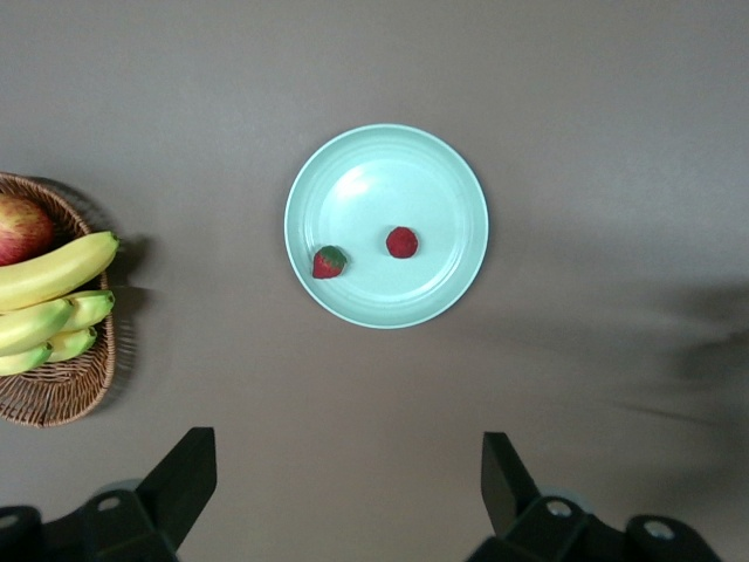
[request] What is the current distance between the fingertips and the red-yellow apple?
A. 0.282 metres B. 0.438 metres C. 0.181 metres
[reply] B
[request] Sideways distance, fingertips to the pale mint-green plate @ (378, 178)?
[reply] 0.010 metres to the right
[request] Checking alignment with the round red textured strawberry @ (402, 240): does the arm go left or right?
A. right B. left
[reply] A
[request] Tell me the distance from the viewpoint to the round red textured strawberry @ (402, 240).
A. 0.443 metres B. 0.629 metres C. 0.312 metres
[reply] A
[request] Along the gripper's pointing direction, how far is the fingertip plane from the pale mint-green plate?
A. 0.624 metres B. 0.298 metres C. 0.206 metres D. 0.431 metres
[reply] B
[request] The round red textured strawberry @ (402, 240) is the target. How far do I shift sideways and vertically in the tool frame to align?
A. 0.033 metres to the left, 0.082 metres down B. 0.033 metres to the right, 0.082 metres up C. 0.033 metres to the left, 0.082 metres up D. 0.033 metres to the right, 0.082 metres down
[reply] B
